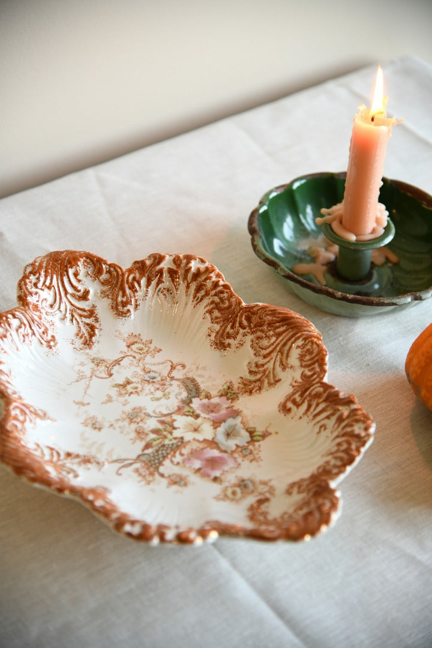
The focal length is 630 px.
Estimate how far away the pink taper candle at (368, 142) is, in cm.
58.7
